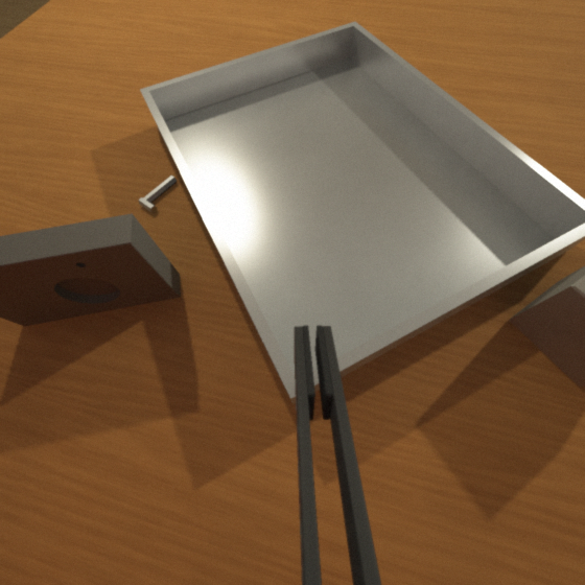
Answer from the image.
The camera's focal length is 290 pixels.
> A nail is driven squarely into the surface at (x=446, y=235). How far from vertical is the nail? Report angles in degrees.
0°
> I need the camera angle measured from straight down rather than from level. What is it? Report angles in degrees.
26°
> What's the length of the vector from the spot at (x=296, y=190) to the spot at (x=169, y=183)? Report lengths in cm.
13 centimetres
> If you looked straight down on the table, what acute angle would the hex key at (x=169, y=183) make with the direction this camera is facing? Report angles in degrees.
41°
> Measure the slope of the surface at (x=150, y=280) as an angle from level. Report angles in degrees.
90°
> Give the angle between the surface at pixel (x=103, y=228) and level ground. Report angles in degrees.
0°
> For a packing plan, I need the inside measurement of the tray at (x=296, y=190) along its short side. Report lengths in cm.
25 centimetres
